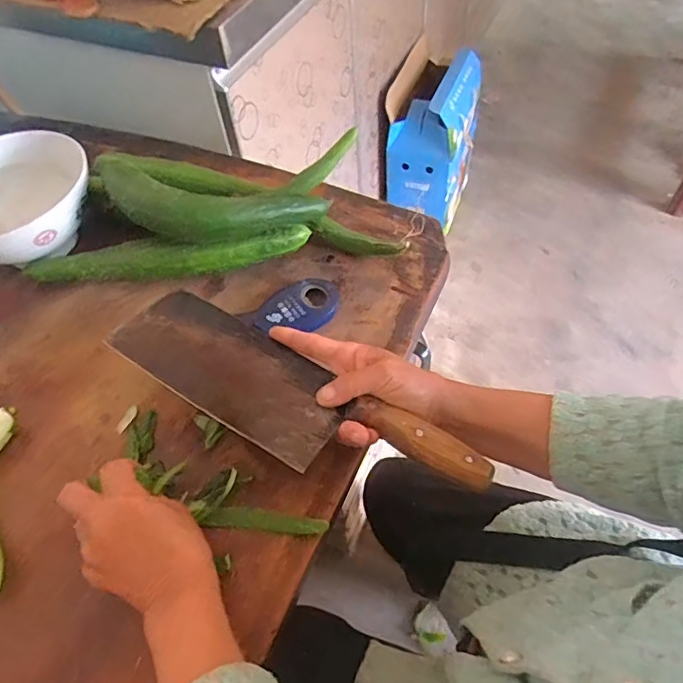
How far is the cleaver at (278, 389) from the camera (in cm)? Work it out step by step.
Edge pixels: (147, 308), (482, 490)
Real size ≈ 30.6 cm
Size in the image = √((482 - 147)² + (490 - 308)²) = 381 px
Focal length ≈ 540 px
Distance = focal length × real size / size in the image = 540 × 30.6 / 381 = 43.4 cm
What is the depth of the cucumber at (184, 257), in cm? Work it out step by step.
Edge pixels: (23, 271), (303, 246)
Real size ≈ 29.2 cm
Size in the image = √((303 - 23)² + (271 - 246)²) = 281 px
Distance = focal length × real size / size in the image = 540 × 29.2 / 281 = 56.1 cm
